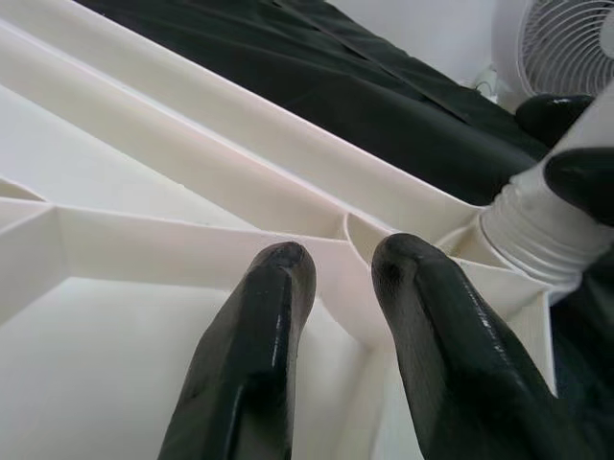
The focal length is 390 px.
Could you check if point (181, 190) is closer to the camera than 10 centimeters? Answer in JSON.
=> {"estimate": false}
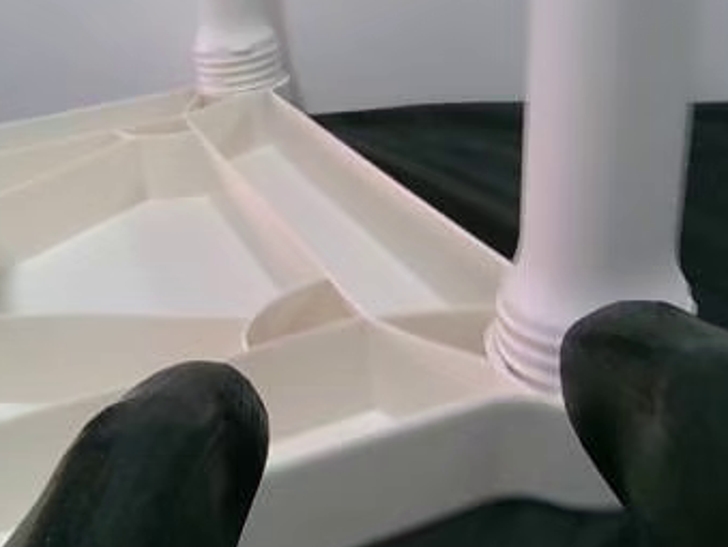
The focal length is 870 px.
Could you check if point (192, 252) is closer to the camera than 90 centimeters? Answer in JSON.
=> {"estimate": true}
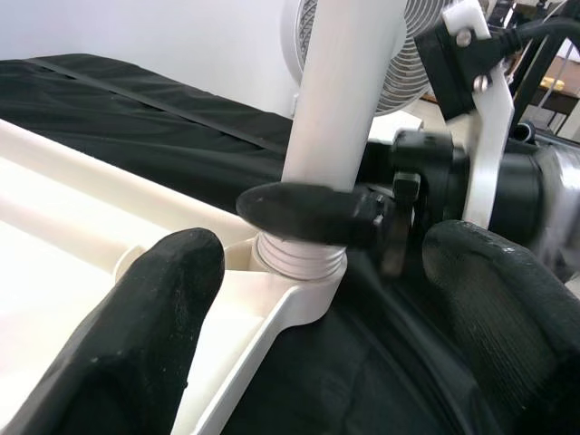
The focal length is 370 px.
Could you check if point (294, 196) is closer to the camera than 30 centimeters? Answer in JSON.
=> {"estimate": true}
